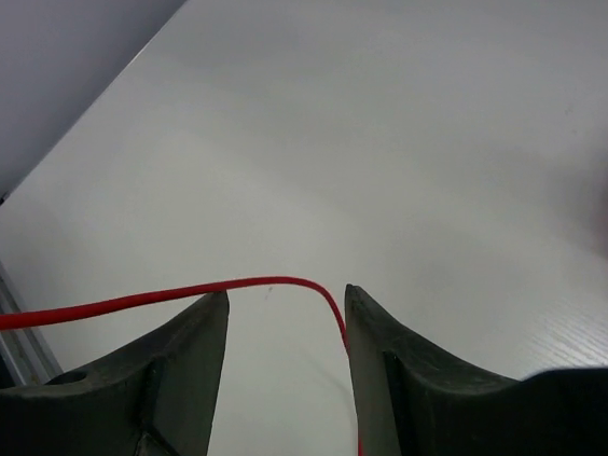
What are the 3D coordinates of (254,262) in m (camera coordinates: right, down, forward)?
(-0.043, 0.030, 0.374)

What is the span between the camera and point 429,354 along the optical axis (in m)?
0.086

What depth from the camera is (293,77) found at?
1.525 ft

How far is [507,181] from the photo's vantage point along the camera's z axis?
0.321m

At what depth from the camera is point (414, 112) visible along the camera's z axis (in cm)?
38.2

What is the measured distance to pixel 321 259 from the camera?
0.350 m

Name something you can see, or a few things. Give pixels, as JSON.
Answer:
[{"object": "cable", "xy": [170, 295]}]

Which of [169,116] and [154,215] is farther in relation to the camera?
[169,116]

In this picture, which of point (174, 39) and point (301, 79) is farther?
point (174, 39)

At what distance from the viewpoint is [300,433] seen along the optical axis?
293mm

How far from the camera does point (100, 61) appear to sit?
2.111 feet

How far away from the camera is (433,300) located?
0.988ft

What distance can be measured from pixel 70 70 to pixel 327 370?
58.1 cm

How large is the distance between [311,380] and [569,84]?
1.001 ft

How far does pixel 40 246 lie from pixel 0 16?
0.983 ft

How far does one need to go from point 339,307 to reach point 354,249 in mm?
49

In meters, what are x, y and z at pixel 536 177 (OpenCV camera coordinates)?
(0.171, -0.037, 0.314)

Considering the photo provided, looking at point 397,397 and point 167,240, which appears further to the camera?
point 167,240
